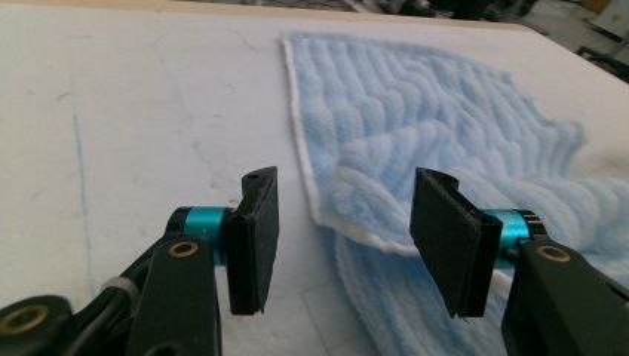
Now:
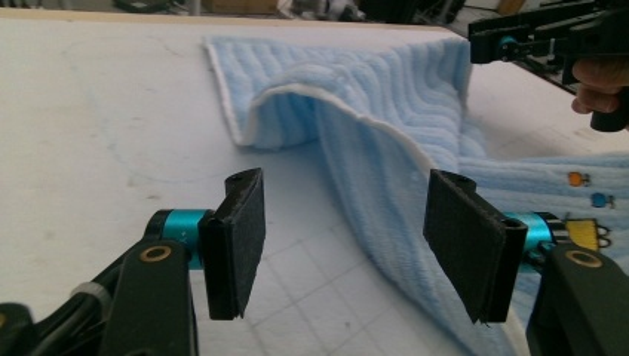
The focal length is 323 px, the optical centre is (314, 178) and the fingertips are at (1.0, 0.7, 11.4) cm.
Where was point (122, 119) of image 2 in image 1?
[204, 116]
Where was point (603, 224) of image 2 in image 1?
out of view
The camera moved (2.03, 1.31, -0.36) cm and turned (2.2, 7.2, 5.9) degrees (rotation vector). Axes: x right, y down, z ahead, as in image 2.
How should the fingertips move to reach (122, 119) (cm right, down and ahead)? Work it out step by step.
Same point in image 1: (204, 116)
Lens distortion: small
Without the rotation = (204, 116) rotated by (-2.2, -7.2, -5.9) degrees = (152, 140)
Disparity in x = 152 − 122 = 30 px
Pixels from centre = 152 − 314 = -162 px
Depth = (focal length × move right − pixels from centre × move ahead) ÷ disparity = (323 × 2.03 − (-162) × (-0.36)) ÷ 30 = (655.69 − 58.32) ÷ 30 = 597.37 ÷ 30 = 19.9 cm
Right of the camera ≈ -12.0 cm
Down from the camera ≈ -3.7 cm
Offset = (right, down, depth) − fingertips = (-12.0, -3.7, 19.9) − (1.0, 0.7, 11.4) = (-13.0, -4.4, 8.5) cm
Between the fingers? no
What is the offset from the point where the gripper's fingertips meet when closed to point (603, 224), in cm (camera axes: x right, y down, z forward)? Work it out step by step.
Same point in image 1: out of view, so can't triangulate
Depth ≈ 16.0 cm
Right of the camera = (x − centre x) × depth ÷ focal length = (603 − 314) × 16.0 ÷ 323 = 14.3 cm
Down from the camera = (y − centre y) × depth ÷ focal length = (224 − 178) × 16.0 ÷ 323 = 2.3 cm
Offset = (right, down, depth) − fingertips = (14.3, 2.3, 16.0) − (1.0, 0.7, 11.4) = (13.3, 1.6, 4.6) cm
Between the fingers? no
